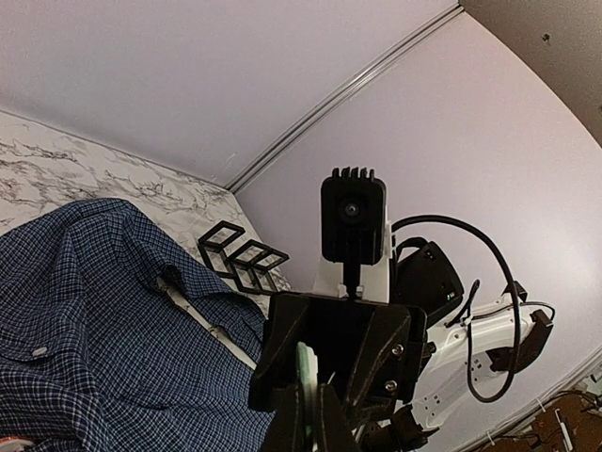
[request] What is the direct line distance between the surface at (176, 109) and the surface at (470, 57) (cm)? Just the number.
[reply] 80.7
[request] What is the direct line distance between the surface at (58, 303) and the surface at (301, 347) (cm)? Just the number.
[reply] 24.9
[request] What is the direct line distance between the surface at (89, 102) and the surface at (215, 353) (cm)? Just the number.
[reply] 47.3
[request] Is the surface at (89, 102) farther from the camera than the surface at (470, 57)?
[reply] No
[request] Depth estimate for the surface at (176, 109), please. (Unit: cm) Just the number.
[reply] 58.9
